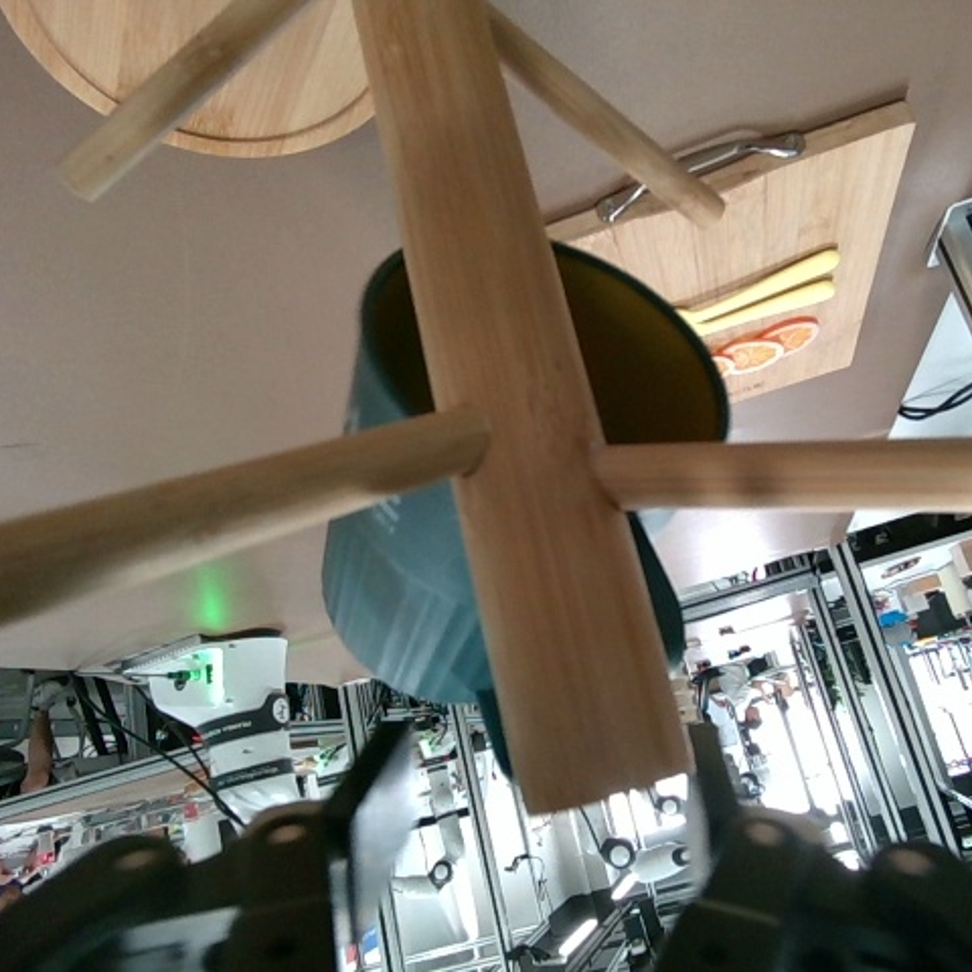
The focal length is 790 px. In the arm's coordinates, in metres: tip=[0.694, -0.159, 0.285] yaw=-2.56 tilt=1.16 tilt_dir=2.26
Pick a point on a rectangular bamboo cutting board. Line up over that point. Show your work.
Rectangular bamboo cutting board: pixel (825, 197)
Going straight down, the gripper lands: above the image
Error right in the image: about 0.229 m
Error up in the image: about -0.212 m
Image right, in the arm's axes = (cos(yaw), sin(yaw)) = (cos(-2.56), sin(-2.56)) = (-0.836, -0.549)
Image up, in the arm's axes = (-sin(yaw), cos(yaw)) = (0.549, -0.836)
Move = error right * image right + error up * image up = 0.229 * (-0.836, -0.549) + (-0.212) * (0.549, -0.836) = (-0.308, 0.052) m
Goal = tip + move = (0.694, -0.159) + (-0.308, 0.052) = (0.386, -0.107) m
Distance to move = sqrt((-0.308)^2 + 0.052^2) = 0.312 m
Already lined up (within 0.02 m)? 0.312 >= 0.02, so no
